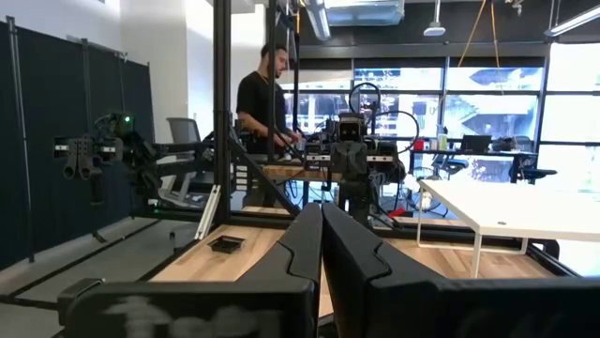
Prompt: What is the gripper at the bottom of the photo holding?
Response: The gripper isn't holding anything.

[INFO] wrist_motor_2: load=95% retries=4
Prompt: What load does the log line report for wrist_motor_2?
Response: The reported load is 95%.

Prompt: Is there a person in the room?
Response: Yes, there is.

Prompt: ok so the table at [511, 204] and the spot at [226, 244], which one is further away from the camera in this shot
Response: the spot at [226, 244]

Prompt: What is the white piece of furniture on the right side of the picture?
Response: It is a white table.

